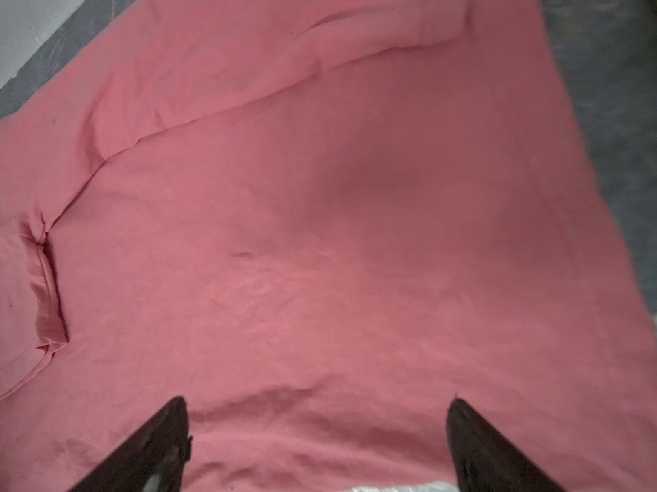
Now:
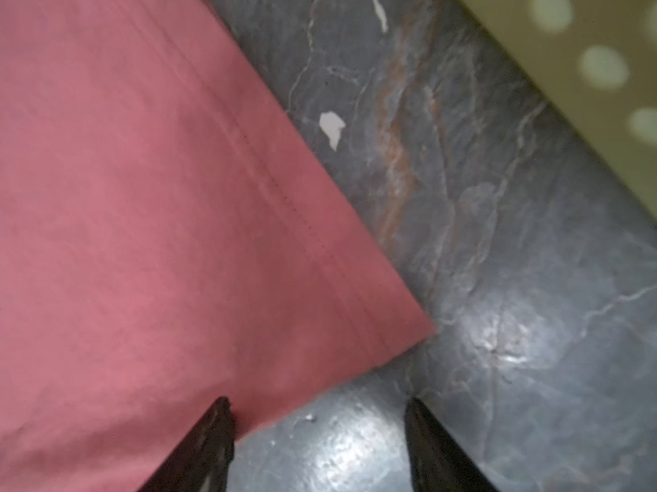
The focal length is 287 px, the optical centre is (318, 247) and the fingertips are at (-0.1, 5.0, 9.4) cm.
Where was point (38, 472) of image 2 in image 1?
[324, 431]
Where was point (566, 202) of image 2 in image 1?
out of view
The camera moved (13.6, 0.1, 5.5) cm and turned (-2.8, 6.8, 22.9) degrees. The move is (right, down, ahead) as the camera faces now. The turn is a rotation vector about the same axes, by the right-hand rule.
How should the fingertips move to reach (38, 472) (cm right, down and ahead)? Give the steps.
Match in image 1: (324, 431)
Lens distortion: small
Corrected for the turn = (324, 431) rotated by (2.8, -6.8, -22.9) degrees = (357, 401)
Disparity in x = 357 - 38 = 319 px
Pixels from centre = 357 - 318 = 39 px
Depth = (focal length * move right - pixels from centre * move ahead) / disparity = (287 * 13.6 - 39 * 5.5) / 319 = (3903.2 - 214.5) / 319 = 3688.7 / 319 = 11.6 cm
Right of the camera ~ -11.4 cm
Down from the camera ~ 8.5 cm
Offset = (right, down, depth) - fingertips = (-11.4, 8.5, 11.6) - (-0.1, 5.0, 9.4) = (-11.3, 3.5, 2.2) cm
Between the fingers? no
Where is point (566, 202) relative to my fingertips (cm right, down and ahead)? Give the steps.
Match in image 1: out of view, so can't triangulate
Estimated depth ~ 8.0 cm
Right of the camera = (x - centre x) * depth / focal length = (566 - 318) * 8.0 / 287 = 6.9 cm
Down from the camera = (y - centre y) * depth / focal length = (202 - 247) * 8.0 / 287 = -1.3 cm
Offset = (right, down, depth) - fingertips = (6.9, -1.3, 8.0) - (-0.1, 5.0, 9.4) = (7.0, -6.3, -1.4) cm
Between the fingers? no
